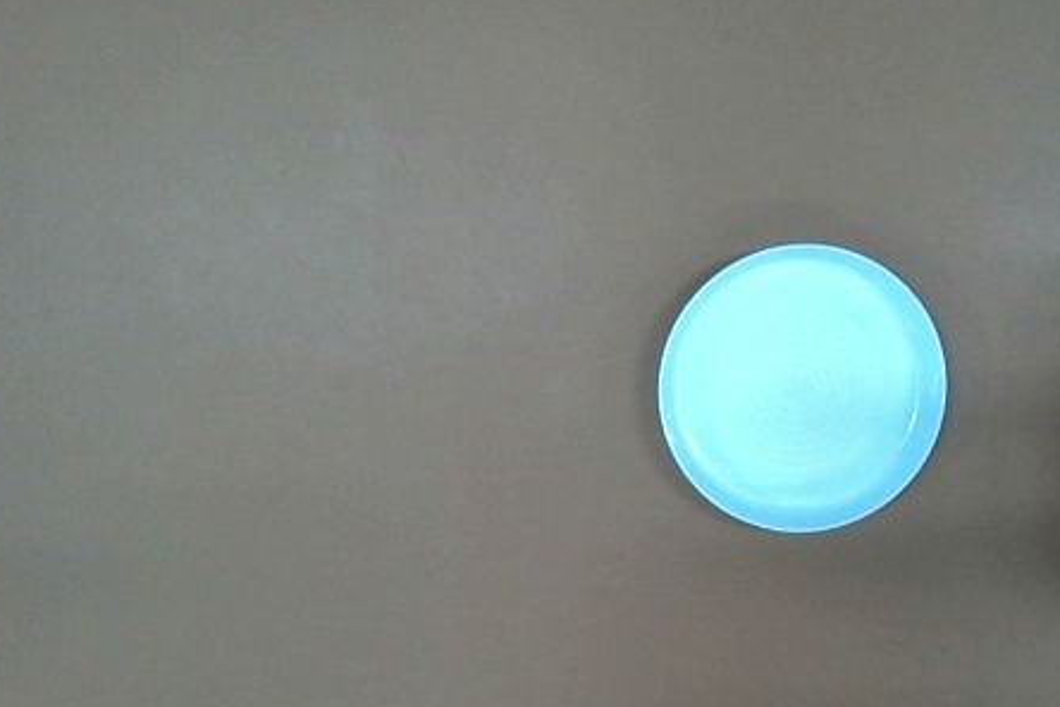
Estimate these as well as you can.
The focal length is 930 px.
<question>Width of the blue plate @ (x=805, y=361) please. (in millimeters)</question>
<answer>187 millimeters or so.</answer>
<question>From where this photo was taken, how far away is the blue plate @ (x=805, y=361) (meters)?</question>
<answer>Looks like 0.607 meters.</answer>
